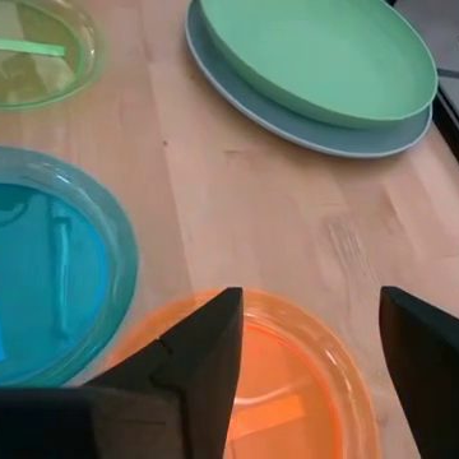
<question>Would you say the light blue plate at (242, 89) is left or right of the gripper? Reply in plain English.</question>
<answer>Horizontally, the light blue plate at (242, 89) is offset from the gripper to the left.</answer>
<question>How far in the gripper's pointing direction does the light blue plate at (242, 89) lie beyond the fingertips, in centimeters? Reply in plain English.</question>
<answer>The forward offset of the light blue plate at (242, 89) from the gripper's fingertips along the gripper's pointing direction is 26.5 cm.</answer>
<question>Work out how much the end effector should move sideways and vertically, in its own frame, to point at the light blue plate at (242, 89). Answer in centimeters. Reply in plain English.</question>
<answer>In the gripper's frame, pointing the fingers straight at the light blue plate at (242, 89) calls for a shift of 3.3 cm to the left and 4.7 cm up.</answer>
